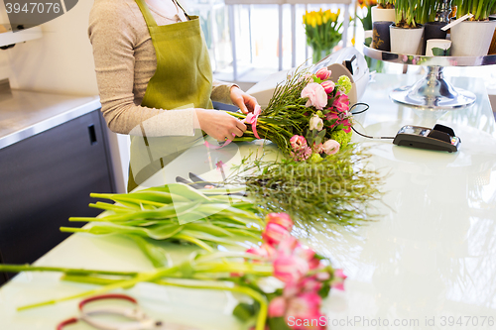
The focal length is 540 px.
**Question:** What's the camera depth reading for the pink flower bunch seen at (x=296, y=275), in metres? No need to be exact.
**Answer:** Roughly 0.9 m

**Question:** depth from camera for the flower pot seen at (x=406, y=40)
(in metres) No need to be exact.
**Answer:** Roughly 1.9 m

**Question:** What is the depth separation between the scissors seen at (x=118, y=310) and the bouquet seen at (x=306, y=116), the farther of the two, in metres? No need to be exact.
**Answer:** Roughly 0.5 m

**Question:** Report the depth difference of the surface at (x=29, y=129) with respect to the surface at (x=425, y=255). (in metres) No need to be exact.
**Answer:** Roughly 0.9 m

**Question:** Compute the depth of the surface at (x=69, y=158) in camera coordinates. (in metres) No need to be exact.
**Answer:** Roughly 2.2 m

